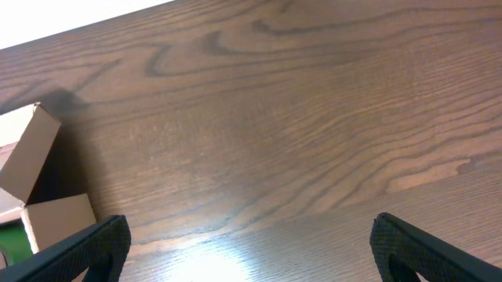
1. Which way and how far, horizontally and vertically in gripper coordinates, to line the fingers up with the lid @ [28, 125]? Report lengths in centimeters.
It's 26.8 cm to the left and 4.0 cm down.
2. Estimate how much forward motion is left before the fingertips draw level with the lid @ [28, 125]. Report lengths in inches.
It's 8.3 in.
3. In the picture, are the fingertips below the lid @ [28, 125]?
Yes.
